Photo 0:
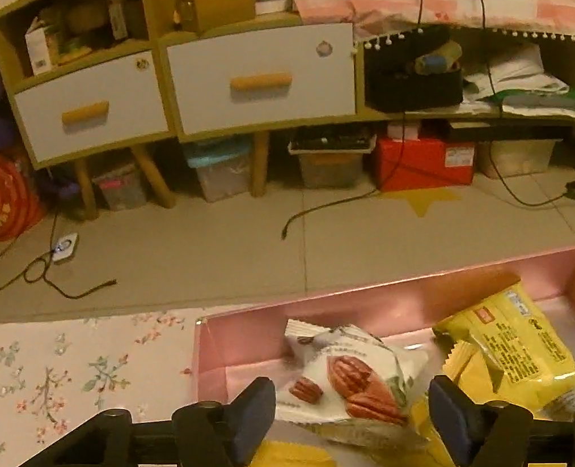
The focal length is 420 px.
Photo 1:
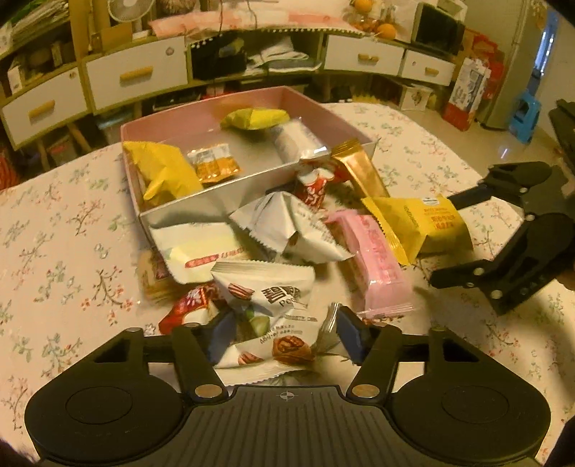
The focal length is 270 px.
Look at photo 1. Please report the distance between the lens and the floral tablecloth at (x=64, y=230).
22.5 cm
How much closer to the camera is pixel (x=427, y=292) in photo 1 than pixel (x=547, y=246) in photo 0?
54.9 cm
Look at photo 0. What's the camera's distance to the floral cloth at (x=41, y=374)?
26.6 cm
